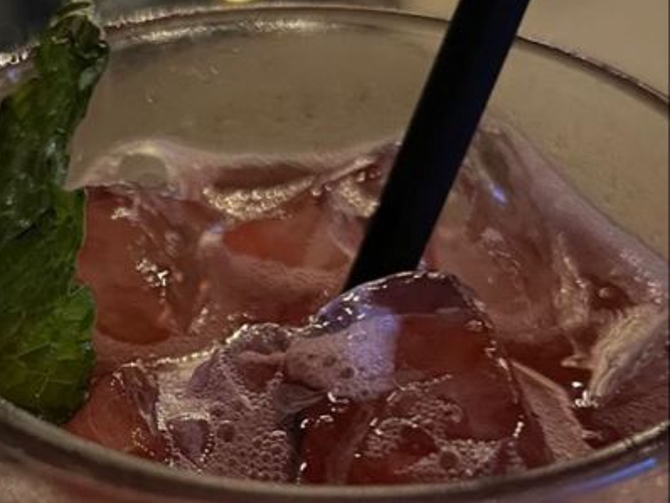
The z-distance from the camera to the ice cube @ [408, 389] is 27.0 centimeters.
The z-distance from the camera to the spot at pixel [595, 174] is 33.0 centimeters.
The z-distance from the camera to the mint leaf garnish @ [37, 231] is 27.5 centimeters.
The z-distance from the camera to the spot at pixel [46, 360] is 27.1 centimeters.
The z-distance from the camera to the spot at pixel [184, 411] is 27.3 centimeters.
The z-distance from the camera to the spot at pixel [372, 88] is 32.8 centimeters.
